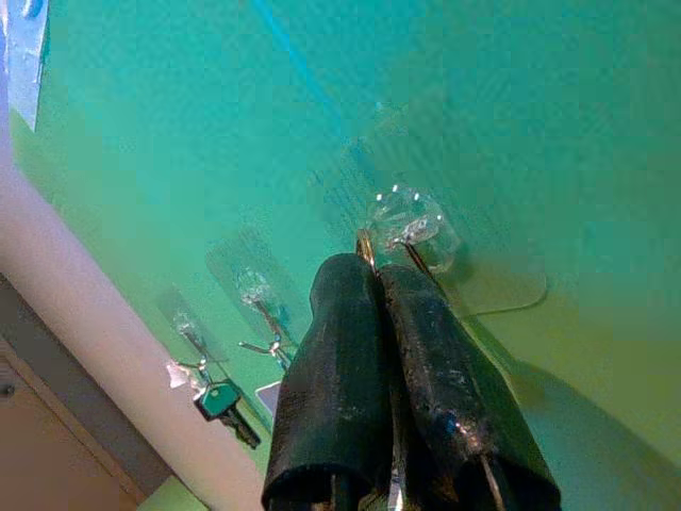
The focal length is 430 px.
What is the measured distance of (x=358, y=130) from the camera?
0.103m

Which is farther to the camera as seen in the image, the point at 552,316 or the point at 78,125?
the point at 78,125

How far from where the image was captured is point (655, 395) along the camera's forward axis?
9.2 centimetres

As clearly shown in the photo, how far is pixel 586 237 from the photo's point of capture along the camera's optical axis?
8.3cm

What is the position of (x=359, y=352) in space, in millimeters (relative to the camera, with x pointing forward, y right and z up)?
(65, 3, -16)

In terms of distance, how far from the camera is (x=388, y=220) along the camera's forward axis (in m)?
0.111

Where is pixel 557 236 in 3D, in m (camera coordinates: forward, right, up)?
(0.087, 0.044, 0.002)

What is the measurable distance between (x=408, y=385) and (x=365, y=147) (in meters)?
0.061

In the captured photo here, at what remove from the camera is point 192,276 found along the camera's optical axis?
0.724ft

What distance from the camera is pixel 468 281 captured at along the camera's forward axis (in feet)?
0.346

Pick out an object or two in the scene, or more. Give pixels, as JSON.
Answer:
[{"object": "clear hook", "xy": [410, 227]}]

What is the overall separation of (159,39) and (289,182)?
0.060m

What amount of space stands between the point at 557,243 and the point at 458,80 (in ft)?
0.126

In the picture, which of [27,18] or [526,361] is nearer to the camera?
[526,361]

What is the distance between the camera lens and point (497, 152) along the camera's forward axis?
8.5cm

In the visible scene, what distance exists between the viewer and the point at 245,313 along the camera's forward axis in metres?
0.203

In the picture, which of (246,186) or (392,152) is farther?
(246,186)
